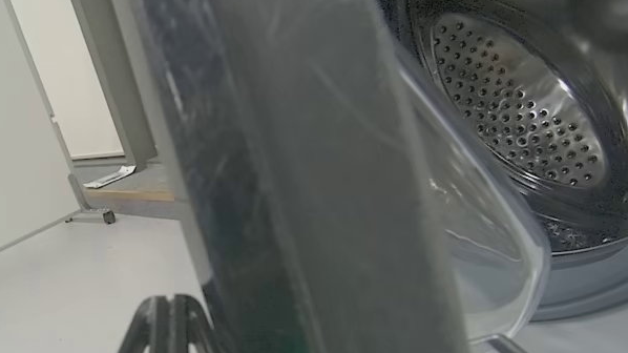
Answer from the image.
(1) Which is closer: point <81, 49>, point <3, 188>?
(1) point <81, 49>
(2) point <3, 188>
Solution: (2)
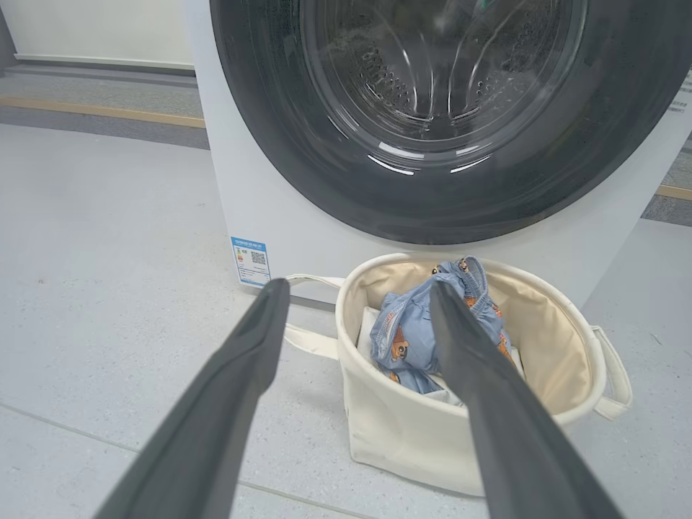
(2) Which is closer: the white washing machine at <272, 208>, the blue label at <250, 260>?
(1) the blue label
(2) the white washing machine
Solution: (2)
